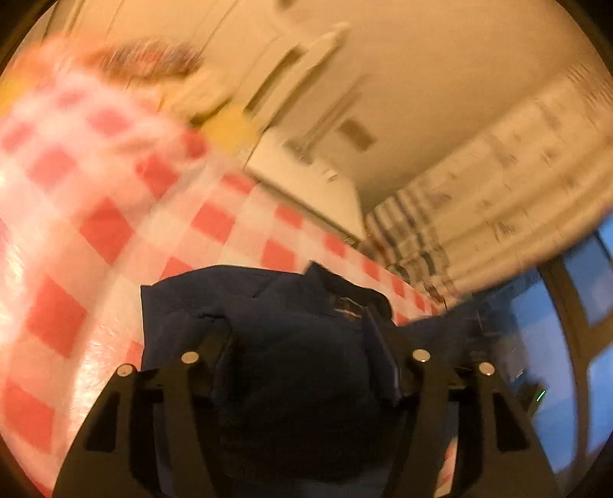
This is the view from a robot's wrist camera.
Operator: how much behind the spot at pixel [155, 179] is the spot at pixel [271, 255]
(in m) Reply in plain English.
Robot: The spot at pixel [271, 255] is more remote from the camera than the spot at pixel [155, 179] by 0.098 metres.
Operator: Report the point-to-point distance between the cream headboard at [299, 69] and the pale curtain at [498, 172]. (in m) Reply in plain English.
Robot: The distance from the cream headboard at [299, 69] to the pale curtain at [498, 172] is 0.891 metres.
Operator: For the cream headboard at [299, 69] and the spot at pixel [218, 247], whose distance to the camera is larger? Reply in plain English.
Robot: Comparing how far the cream headboard at [299, 69] and the spot at pixel [218, 247] are from the camera, the farther is the cream headboard at [299, 69].
